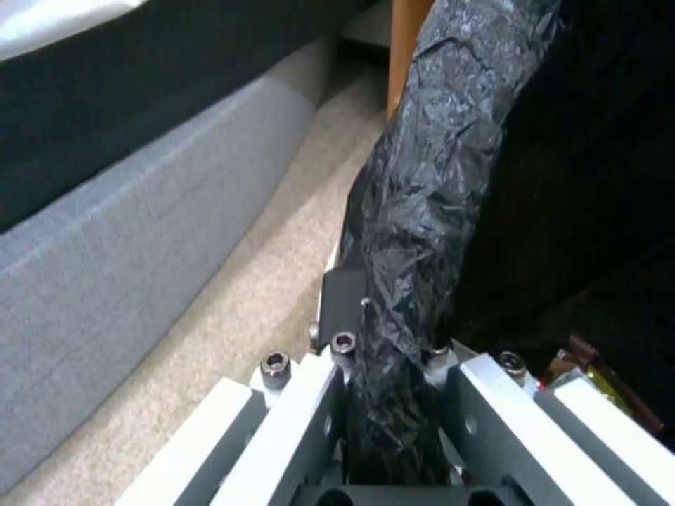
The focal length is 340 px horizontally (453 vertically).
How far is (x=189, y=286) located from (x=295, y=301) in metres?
0.15

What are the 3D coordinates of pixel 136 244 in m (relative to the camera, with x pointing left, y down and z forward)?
(0.244, -0.011, 0.412)

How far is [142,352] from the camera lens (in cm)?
45.3

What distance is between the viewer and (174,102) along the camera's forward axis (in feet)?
1.41

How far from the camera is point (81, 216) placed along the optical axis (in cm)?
35.4

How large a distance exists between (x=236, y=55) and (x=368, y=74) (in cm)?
63.3

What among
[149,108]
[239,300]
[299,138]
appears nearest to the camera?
[149,108]

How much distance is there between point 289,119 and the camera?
0.70m

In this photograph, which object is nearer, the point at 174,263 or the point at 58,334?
the point at 58,334

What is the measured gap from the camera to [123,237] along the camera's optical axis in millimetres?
396

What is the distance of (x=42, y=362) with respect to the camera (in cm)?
35.2

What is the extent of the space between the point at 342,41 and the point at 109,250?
929mm

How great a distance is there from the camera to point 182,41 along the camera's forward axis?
1.316 feet

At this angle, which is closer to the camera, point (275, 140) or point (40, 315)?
point (40, 315)

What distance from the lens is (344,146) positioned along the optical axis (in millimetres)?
788

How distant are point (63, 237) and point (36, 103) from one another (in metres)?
0.10

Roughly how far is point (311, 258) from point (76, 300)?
31.2 centimetres

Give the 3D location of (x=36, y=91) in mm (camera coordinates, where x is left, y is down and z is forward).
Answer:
(264, -108, 298)

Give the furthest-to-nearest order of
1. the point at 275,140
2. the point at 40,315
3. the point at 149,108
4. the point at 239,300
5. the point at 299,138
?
the point at 299,138 > the point at 275,140 > the point at 239,300 > the point at 149,108 > the point at 40,315

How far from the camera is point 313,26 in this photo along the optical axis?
628mm

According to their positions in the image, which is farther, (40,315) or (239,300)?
(239,300)

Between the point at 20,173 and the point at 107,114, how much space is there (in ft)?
0.28

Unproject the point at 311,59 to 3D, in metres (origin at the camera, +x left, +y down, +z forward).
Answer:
(0.064, -0.344, 0.802)
